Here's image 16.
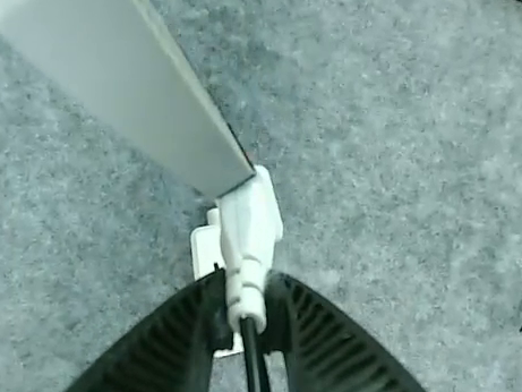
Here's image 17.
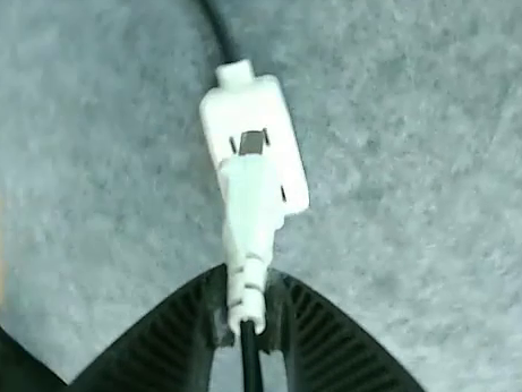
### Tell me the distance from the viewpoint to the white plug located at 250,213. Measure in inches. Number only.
5.1

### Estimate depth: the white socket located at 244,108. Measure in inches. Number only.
6.8

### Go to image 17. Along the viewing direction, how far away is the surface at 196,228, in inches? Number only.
8.3

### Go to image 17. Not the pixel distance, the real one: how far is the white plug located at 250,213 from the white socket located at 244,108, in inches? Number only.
2.2

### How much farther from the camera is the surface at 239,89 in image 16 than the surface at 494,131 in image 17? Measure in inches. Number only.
1.5

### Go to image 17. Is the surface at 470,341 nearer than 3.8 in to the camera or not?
nope

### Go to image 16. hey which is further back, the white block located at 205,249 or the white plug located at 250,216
white block

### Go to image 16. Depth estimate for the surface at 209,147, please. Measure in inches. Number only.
4.7

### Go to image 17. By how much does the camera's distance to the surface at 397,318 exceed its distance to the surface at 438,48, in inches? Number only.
1.8

